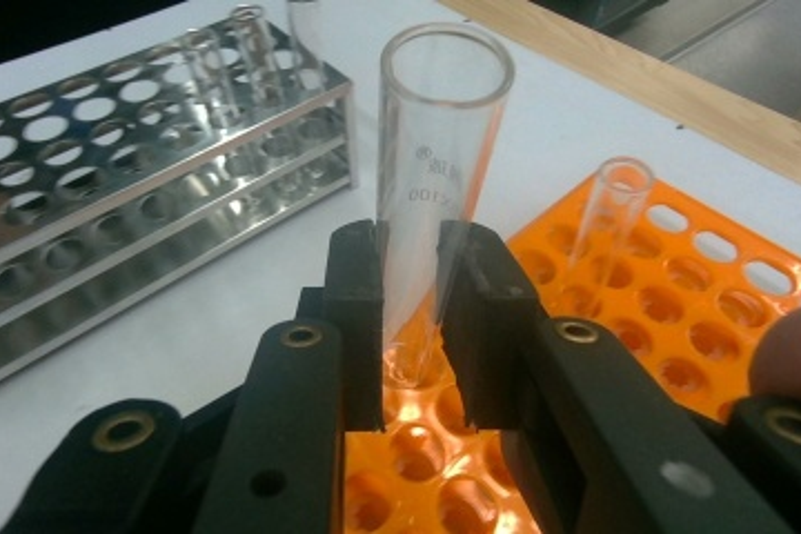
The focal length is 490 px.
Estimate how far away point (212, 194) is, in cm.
24.1
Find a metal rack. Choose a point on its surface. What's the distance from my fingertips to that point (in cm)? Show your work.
Where the fingertips would meet: pixel (413, 295), depth ≈ 11.2 cm
Metal rack: pixel (92, 185), depth ≈ 20.3 cm
Ahead = object depth - fingertip depth = 20.3 - 11.2 = 9.1 cm
Right of the fingertips ≈ -12.8 cm
Down from the fingertips ≈ -4.1 cm
Distance = √(ahead² + right² + down²) = √(9.1² + (-12.8)² + (-4.1)²) = 16.2 cm
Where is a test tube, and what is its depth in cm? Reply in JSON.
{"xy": [599, 230], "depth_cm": 21.4}
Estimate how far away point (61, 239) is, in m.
0.22
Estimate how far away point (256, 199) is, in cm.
26.7
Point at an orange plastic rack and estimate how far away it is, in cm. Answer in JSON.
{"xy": [704, 283], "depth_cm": 19.8}
